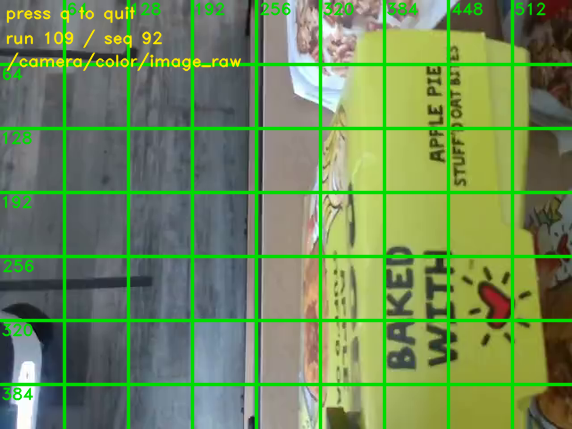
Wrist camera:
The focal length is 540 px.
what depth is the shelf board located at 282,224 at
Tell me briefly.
About 29.1 cm from the camera.
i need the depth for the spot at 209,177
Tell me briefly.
That's 106.0 cm.
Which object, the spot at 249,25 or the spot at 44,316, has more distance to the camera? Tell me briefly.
Probably the spot at 249,25.
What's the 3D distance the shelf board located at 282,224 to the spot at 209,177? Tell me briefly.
Somewhere around 79.0 cm.
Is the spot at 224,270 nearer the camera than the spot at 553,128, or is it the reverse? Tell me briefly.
The spot at 553,128, it seems.
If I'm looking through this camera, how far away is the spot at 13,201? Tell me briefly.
Roughly 100.7 cm from the viewpoint.
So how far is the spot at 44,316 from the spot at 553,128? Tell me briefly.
Just about 79.5 cm.
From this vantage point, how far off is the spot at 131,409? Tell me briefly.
I'd estimate 92.7 cm.
